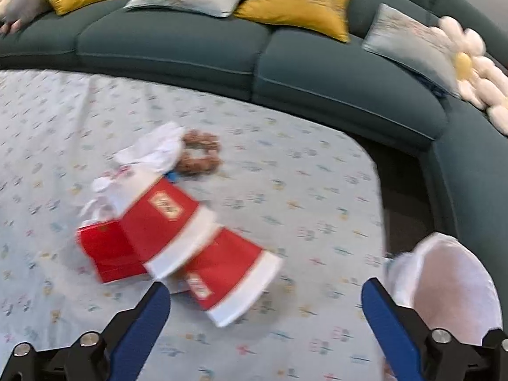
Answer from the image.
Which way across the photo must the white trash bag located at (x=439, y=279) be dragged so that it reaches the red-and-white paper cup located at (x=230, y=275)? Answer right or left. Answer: left
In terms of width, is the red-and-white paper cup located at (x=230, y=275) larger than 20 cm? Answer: no
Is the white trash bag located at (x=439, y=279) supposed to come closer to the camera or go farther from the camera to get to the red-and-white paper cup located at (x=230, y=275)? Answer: closer
